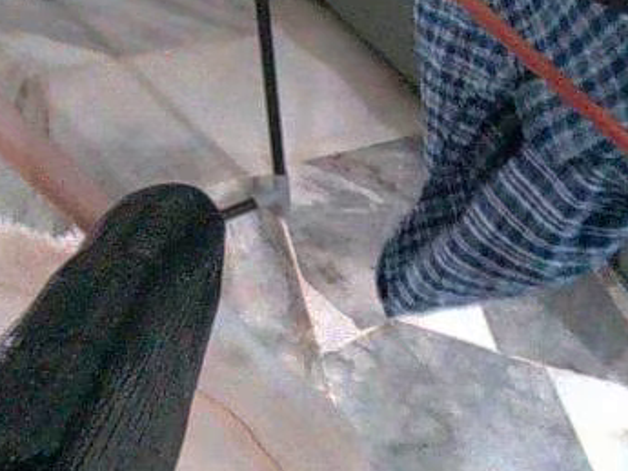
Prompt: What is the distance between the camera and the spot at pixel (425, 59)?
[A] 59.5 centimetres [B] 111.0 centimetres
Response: [A] 59.5 centimetres

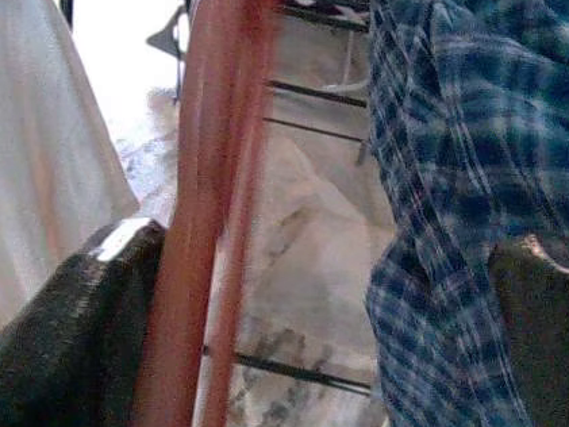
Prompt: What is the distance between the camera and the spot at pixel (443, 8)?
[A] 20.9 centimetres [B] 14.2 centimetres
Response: [A] 20.9 centimetres

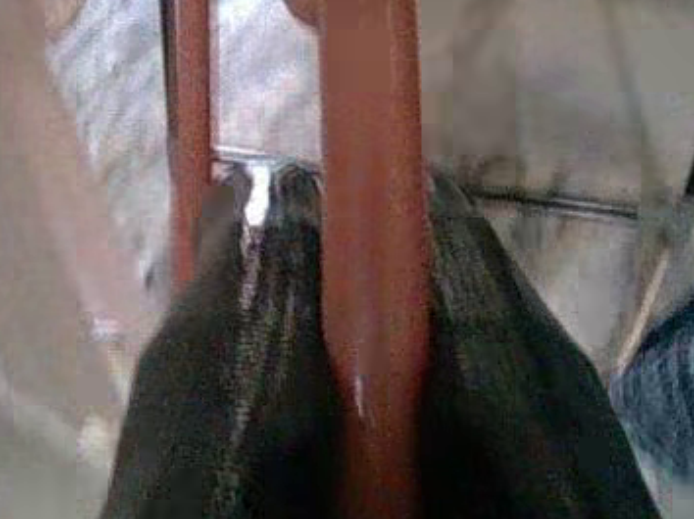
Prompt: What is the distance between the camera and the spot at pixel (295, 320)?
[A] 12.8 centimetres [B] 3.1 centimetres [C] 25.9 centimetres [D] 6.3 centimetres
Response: [D] 6.3 centimetres

